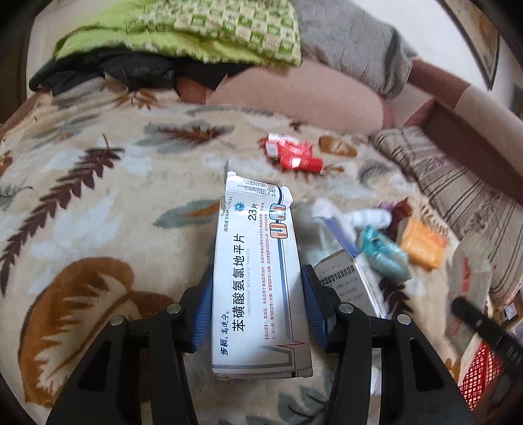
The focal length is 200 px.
Q: Which one is more in the foreground, the crumpled red wrapper or the cream leaf-patterned blanket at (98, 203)?
A: cream leaf-patterned blanket
Q: will need to grip the long white cardboard medicine box, how wide is it
Use metres. Just the number.
A: 0.050
Q: Estimate the distance from the camera to the long white cardboard medicine box. Use metres. Just the number.
A: 0.107
